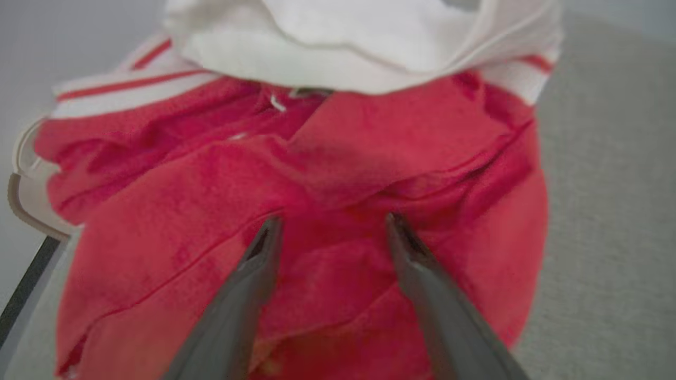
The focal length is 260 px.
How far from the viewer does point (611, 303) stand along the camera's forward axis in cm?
13.0

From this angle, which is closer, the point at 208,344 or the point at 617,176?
the point at 208,344

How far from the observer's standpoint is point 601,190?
15.5 centimetres

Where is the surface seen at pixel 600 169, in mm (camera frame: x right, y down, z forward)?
(171, -9, 160)

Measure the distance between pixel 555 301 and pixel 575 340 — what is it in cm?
2.0

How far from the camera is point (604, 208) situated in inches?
5.89

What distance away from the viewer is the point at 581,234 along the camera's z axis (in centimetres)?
14.4

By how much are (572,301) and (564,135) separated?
0.351ft

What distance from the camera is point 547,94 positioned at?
7.30 inches

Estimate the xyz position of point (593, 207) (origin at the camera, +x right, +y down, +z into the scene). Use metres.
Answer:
(0.155, 0.014, 0.150)

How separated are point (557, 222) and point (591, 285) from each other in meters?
0.04

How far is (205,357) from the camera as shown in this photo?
53 millimetres

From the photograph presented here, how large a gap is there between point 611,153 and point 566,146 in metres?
0.03

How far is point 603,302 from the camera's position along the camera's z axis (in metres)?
0.13

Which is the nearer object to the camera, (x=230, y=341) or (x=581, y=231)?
(x=230, y=341)

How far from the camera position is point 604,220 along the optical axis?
14.7 cm

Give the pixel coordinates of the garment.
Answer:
[369, 136]
